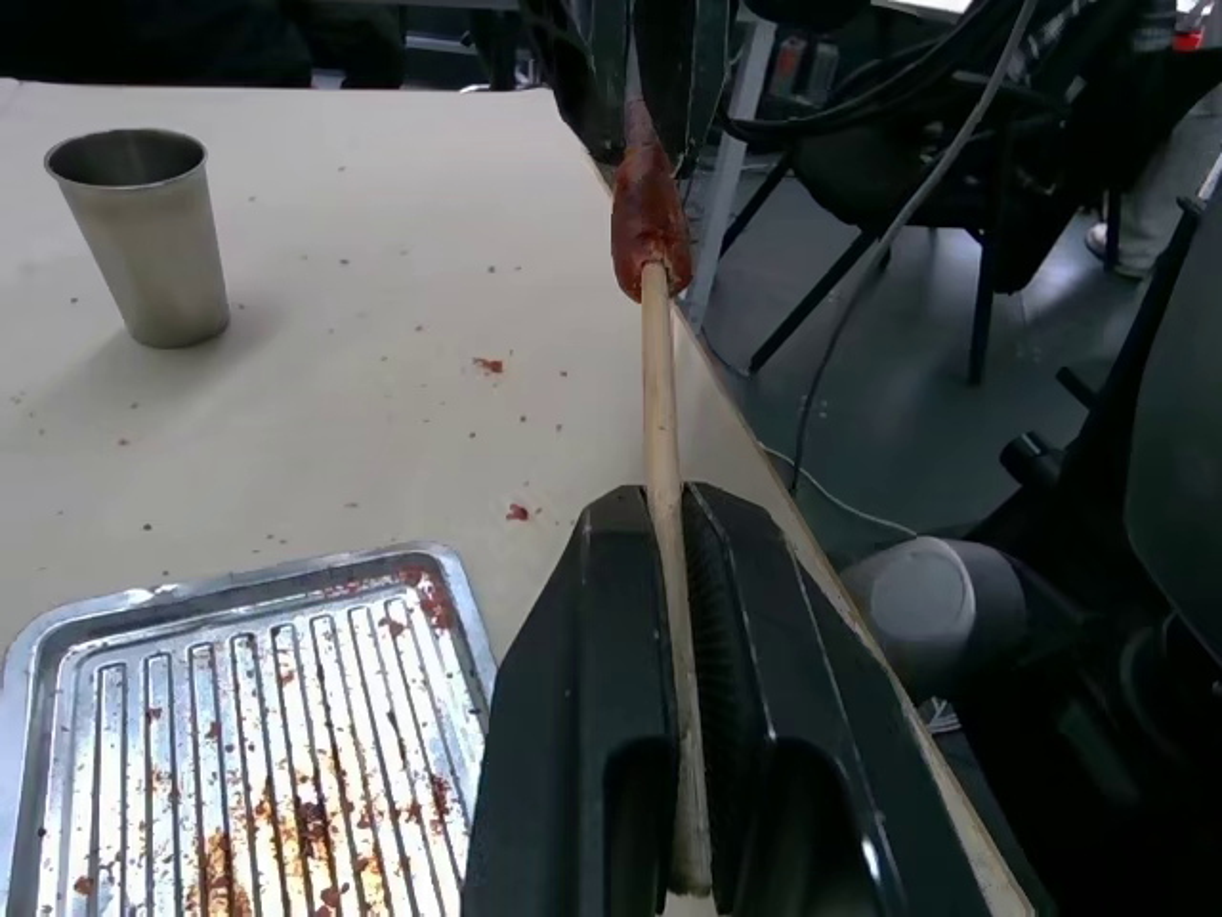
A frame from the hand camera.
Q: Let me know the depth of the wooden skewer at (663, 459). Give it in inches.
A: 3.9
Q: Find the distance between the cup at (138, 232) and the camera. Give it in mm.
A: 315
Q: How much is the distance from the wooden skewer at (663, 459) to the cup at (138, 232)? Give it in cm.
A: 31.2
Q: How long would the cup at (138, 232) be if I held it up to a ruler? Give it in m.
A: 0.097
